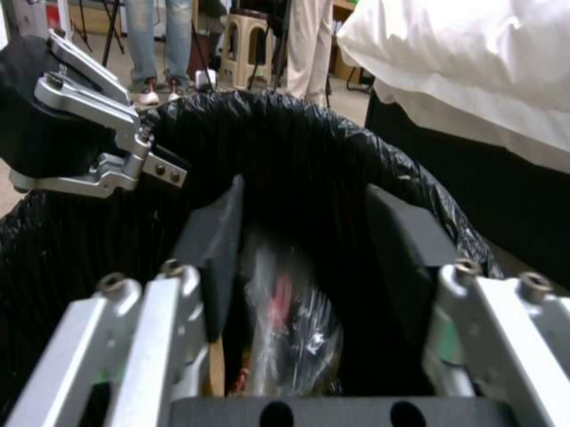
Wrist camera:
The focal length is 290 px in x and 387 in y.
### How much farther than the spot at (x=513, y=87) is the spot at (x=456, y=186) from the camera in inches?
6.2 in.

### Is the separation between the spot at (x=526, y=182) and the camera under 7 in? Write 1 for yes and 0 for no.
0

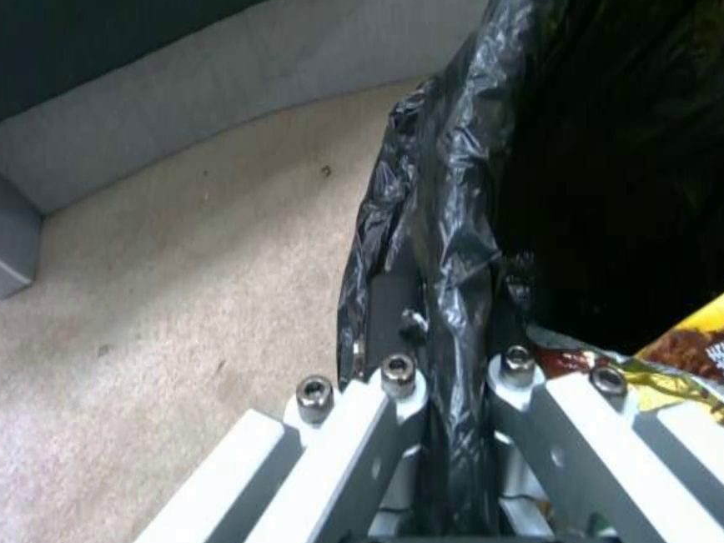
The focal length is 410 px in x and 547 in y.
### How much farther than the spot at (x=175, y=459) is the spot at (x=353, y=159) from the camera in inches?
5.9 in.

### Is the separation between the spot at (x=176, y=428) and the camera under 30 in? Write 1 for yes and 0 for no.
1

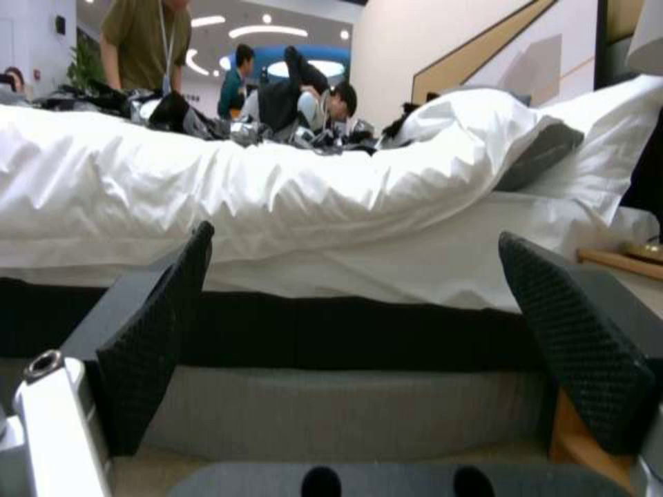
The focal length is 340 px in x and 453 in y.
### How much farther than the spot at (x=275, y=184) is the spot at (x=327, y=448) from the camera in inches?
5.1 in.

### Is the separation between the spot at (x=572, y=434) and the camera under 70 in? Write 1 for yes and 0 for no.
1

